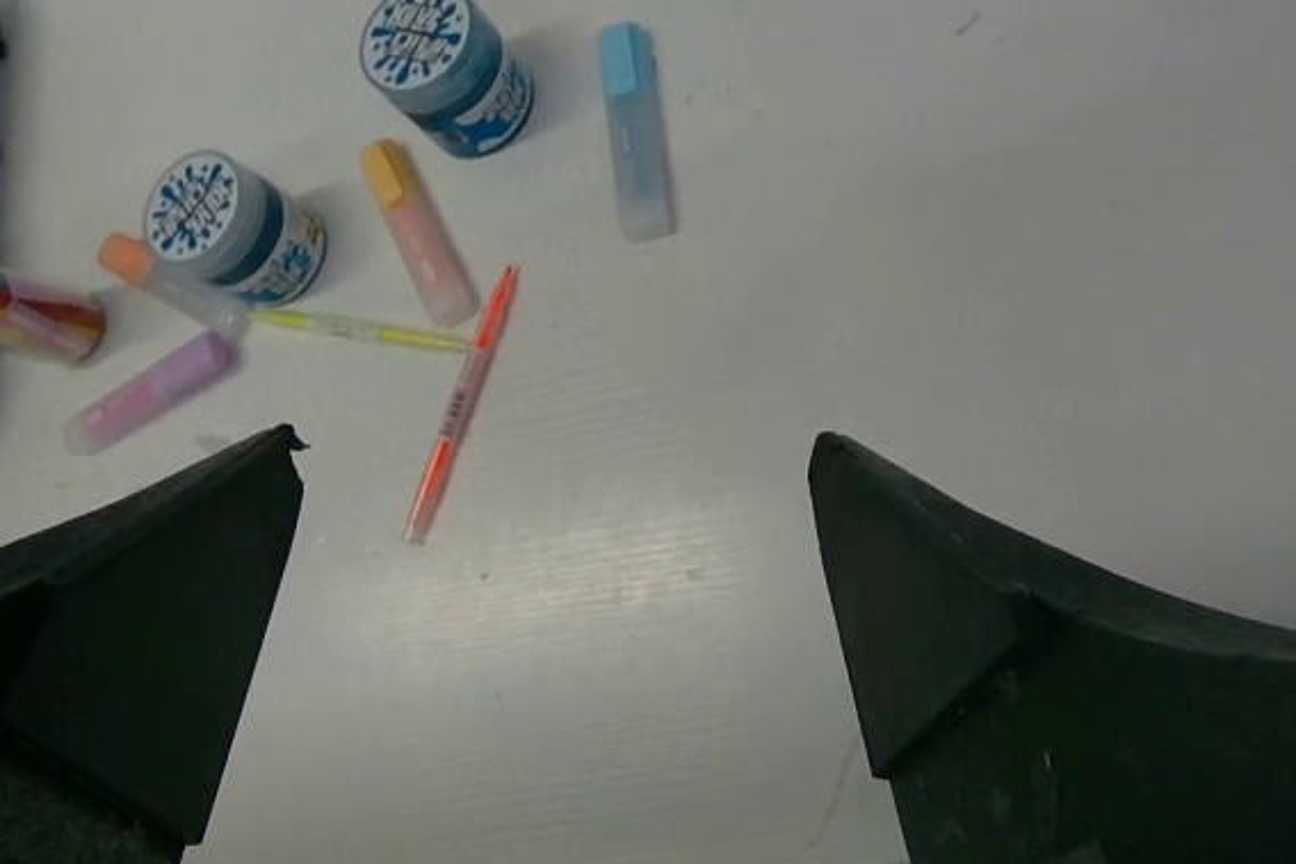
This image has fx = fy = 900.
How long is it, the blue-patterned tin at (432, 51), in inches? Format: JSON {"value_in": 3.6}
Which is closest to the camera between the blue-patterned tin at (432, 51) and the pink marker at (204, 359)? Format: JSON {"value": "blue-patterned tin"}
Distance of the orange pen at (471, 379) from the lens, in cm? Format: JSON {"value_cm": 44.1}
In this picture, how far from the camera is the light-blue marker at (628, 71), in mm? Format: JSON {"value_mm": 443}
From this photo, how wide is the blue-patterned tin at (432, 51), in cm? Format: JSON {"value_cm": 5.9}
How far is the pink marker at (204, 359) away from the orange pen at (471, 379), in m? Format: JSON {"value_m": 0.159}
